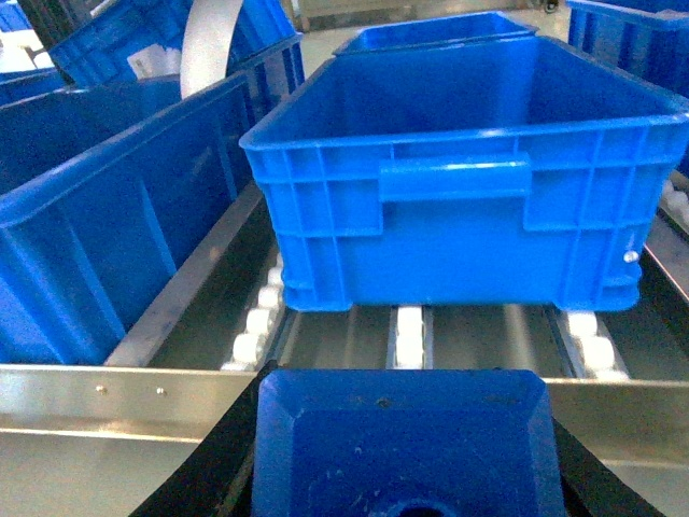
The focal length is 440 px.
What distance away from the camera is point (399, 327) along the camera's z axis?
1.265 feet

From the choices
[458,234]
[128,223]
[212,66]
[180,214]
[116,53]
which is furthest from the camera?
[116,53]

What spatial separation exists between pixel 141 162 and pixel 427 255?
28.4cm

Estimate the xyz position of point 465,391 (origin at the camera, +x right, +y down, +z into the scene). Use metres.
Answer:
(0.017, 0.019, 0.066)

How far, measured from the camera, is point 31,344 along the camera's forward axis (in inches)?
14.23

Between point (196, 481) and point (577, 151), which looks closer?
point (196, 481)

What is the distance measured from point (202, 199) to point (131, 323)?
0.191 m

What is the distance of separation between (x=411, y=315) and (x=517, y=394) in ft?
1.082

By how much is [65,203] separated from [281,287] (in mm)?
211

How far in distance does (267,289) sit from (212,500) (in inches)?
15.94

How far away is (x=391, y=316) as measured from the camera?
404mm

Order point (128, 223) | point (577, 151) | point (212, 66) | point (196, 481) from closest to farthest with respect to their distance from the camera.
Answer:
point (196, 481) → point (577, 151) → point (128, 223) → point (212, 66)

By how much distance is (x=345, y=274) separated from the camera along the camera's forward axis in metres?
0.377

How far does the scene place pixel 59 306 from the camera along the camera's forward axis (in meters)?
0.335

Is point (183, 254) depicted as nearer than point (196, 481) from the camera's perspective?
No

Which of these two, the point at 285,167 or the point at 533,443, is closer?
the point at 533,443

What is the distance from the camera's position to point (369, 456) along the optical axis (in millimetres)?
60

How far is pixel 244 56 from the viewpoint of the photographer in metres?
0.733

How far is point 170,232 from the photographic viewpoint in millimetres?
465

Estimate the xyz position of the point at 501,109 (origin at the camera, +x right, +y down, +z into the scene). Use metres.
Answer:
(0.226, -0.247, 0.664)

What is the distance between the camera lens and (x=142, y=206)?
41.6 centimetres

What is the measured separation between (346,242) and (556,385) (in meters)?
0.186

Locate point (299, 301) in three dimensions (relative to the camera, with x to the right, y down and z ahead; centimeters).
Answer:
(-5.0, 2.9, 40.1)
